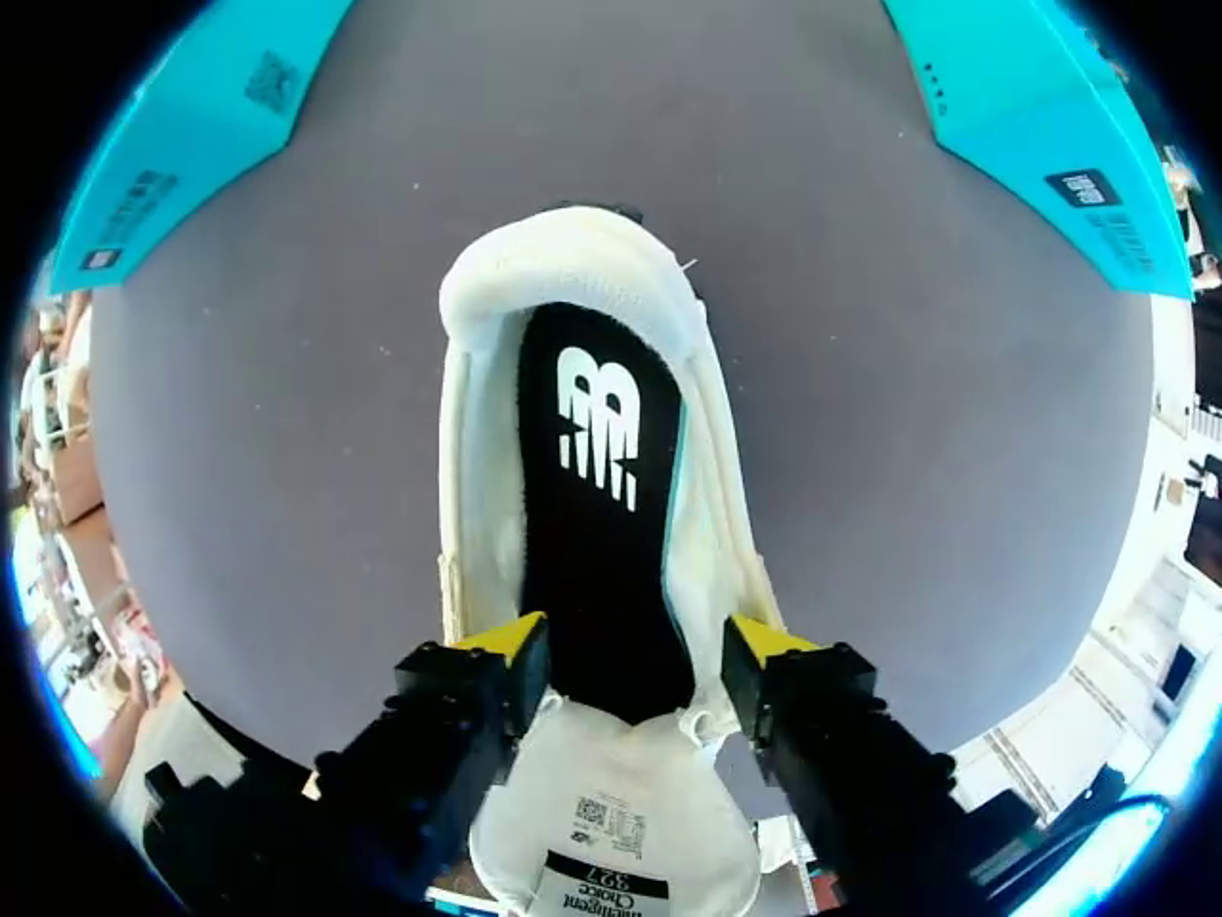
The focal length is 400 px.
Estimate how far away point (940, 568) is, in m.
0.220
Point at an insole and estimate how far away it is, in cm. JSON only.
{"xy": [600, 405], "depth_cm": 13.5}
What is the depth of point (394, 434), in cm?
17.5
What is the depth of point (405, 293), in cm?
15.5
